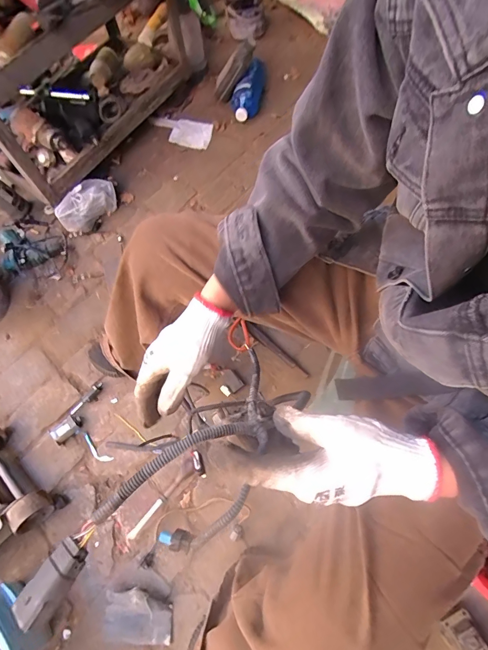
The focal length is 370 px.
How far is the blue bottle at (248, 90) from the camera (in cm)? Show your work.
Endpoints: (261, 60), (238, 121)
Real size ~ 24.5 cm
Apparent size = sqrt((261 - 238)**2 + (121 - 60)**2) = 65 px
Depth = focal length * real size / apparent size = 370 * 24.5 / 65 = 139.5 cm
